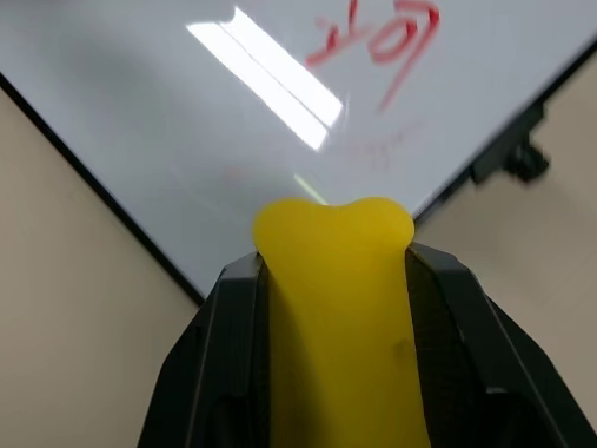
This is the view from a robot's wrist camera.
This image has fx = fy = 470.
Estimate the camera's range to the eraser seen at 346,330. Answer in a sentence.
The distance from the camera to the eraser seen at 346,330 is 89 millimeters.
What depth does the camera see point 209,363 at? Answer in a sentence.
Seen from the camera, point 209,363 lies at a depth of 65 millimeters.
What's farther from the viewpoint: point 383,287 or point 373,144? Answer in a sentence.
For point 383,287 versus point 373,144, the deeper object is point 373,144.
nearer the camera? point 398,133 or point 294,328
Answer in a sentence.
When point 398,133 and point 294,328 are compared by distance to the camera, the closer is point 294,328.
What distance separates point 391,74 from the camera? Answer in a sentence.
The estimated depth of point 391,74 from the camera is 174 millimeters.
